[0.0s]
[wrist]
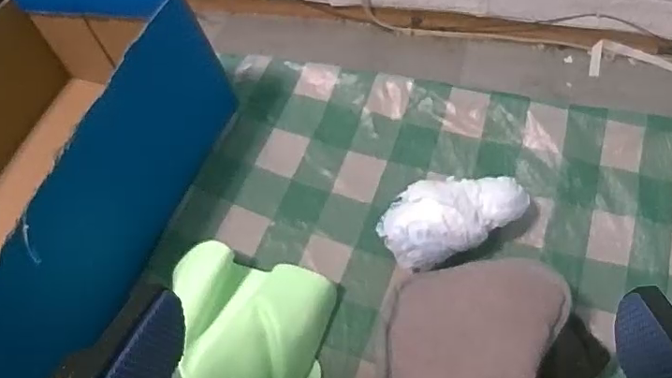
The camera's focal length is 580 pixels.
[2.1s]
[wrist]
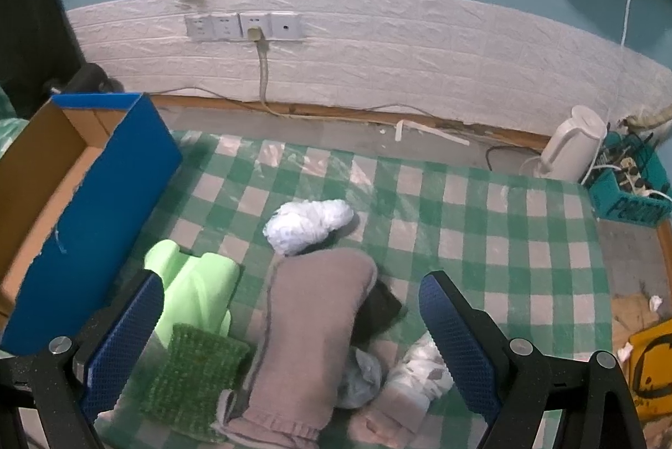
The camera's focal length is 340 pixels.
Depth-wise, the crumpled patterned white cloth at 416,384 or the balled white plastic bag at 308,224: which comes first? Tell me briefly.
The crumpled patterned white cloth, it seems.

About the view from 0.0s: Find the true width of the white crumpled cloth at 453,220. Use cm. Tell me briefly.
It's about 4.8 cm across.

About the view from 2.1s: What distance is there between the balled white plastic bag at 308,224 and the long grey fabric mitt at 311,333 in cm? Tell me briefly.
11.9 cm or so.

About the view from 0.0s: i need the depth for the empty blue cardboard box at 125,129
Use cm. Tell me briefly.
Close to 31.7 cm.

